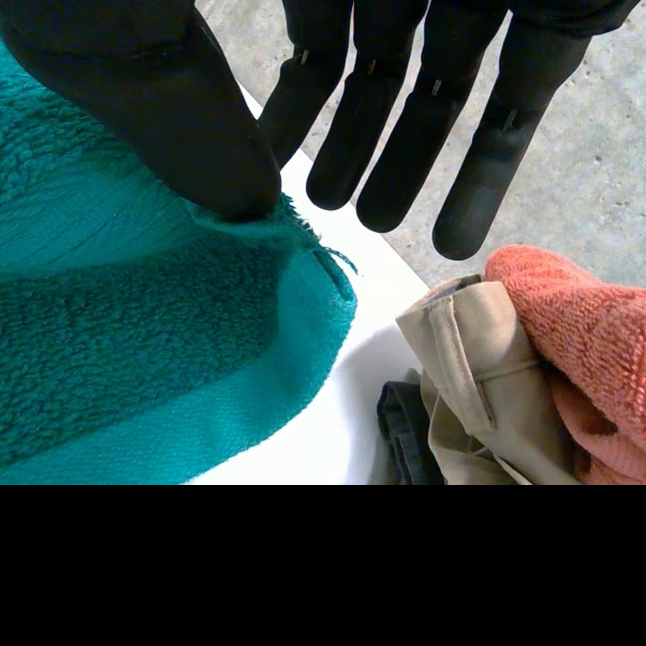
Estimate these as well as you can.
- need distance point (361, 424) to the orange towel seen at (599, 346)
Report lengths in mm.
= 162
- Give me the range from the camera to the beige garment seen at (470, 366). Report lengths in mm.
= 169
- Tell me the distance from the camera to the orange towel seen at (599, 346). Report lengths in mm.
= 121
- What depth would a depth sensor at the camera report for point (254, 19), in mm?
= 521
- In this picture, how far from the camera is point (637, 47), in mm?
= 428
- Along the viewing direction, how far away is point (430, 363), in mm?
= 188
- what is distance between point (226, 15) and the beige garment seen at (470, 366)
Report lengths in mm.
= 522
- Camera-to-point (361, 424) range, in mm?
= 251
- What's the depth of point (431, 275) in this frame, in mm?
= 559
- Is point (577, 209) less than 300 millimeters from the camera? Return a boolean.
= False
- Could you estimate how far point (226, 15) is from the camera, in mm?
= 528
